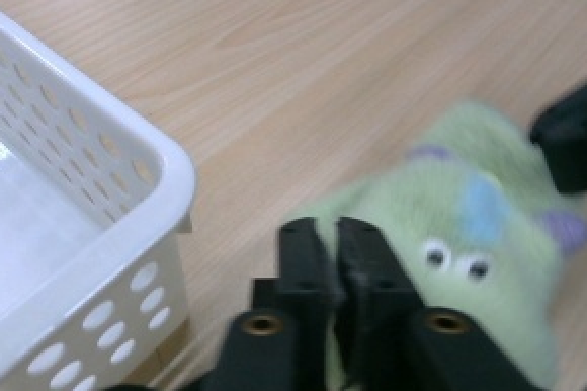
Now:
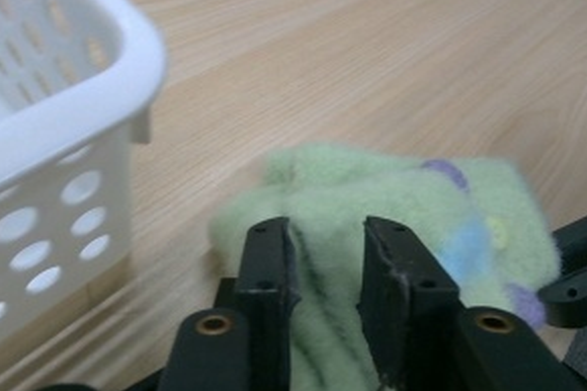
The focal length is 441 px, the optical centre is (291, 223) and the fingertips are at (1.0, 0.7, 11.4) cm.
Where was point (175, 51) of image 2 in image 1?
[203, 129]
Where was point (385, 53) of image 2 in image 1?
[393, 92]
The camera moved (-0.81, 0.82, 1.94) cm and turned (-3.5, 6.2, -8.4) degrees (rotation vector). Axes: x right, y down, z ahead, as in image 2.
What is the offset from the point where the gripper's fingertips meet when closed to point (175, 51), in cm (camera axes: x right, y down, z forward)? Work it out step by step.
Same point in image 1: (203, 129)
Lens distortion: small
With the camera's turn undone = (203, 129) rotated by (3.5, -6.2, 8.4) degrees = (168, 82)
Shift in y = 82 - 51 = 31 px
Pixels from centre = 82 - 223 = -141 px
Depth = (focal length · move down - pixels from centre · move ahead) / shift = (441 · 0.82 - (-141) · 1.94) / 31 = (361.62 - (-273.54)) / 31 = 635.16 / 31 = 20.5 cm
Right of the camera = (x - centre x) · depth / focal length = (175 - 291) · 20.5 / 441 = -5.4 cm
Down from the camera = (y - centre y) · depth / focal length = (51 - 223) · 20.5 / 441 = -8.0 cm
From the fingertips = (right, down, depth) - fingertips = (-5.4, -8.0, 20.5) - (1.0, 0.7, 11.4) = (-6.4, -8.7, 9.1) cm
Is that point where the fingertips would close? no
